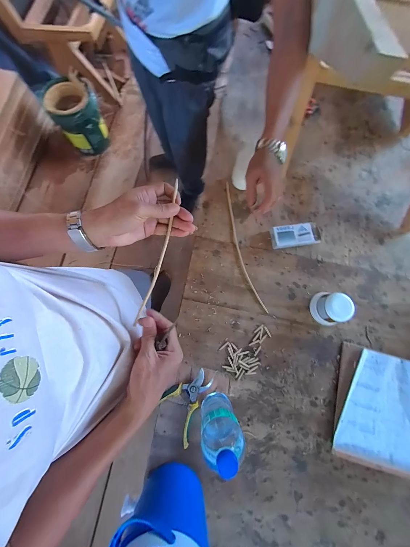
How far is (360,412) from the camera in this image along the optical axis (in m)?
0.58

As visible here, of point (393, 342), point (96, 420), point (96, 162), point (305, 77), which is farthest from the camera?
point (96, 162)

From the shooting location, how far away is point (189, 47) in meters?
0.59

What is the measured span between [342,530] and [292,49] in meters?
1.12

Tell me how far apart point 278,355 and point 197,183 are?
1.13 meters

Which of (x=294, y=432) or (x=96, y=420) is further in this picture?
(x=294, y=432)

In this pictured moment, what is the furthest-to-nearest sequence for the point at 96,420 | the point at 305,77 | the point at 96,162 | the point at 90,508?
the point at 96,162
the point at 90,508
the point at 305,77
the point at 96,420

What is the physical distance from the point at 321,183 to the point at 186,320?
0.64m

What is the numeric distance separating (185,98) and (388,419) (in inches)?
43.90

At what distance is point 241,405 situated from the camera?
586 mm

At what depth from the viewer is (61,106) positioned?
1365 mm

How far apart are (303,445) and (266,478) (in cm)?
12.4

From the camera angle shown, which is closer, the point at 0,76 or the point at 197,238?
the point at 197,238

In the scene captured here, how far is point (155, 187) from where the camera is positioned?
34.5cm

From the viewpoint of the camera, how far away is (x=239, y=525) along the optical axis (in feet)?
1.76

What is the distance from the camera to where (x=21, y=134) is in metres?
1.33

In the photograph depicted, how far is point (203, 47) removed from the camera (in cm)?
59.0

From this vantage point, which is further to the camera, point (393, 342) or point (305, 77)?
point (393, 342)

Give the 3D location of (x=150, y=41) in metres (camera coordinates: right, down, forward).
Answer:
(-0.150, -0.633, 0.597)

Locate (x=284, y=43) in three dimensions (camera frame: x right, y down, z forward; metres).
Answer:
(0.171, -0.496, 0.472)

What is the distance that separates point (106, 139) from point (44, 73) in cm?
66.4

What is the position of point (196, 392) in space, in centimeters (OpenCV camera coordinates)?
(-2.3, 31.5, 58.1)

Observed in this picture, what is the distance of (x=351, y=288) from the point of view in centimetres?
67.3
